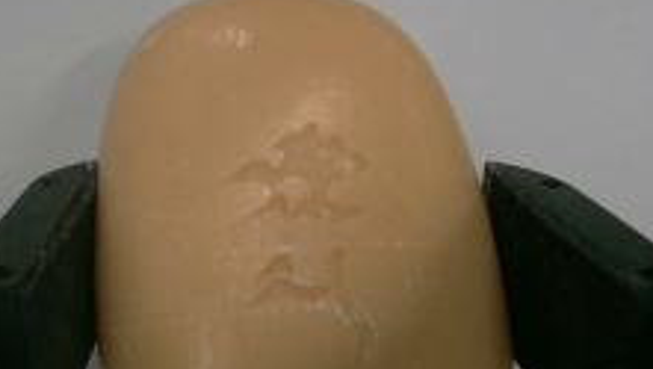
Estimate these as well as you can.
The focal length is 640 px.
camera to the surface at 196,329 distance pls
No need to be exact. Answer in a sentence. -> The surface at 196,329 appears at a camera distance of 7 cm.
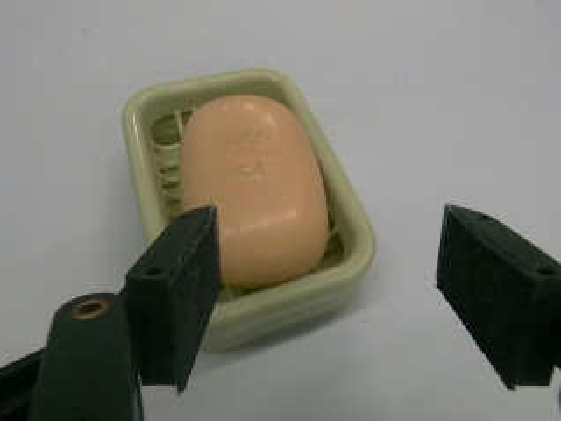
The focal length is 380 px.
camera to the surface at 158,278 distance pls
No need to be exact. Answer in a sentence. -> The surface at 158,278 appears at a camera distance of 7 cm.
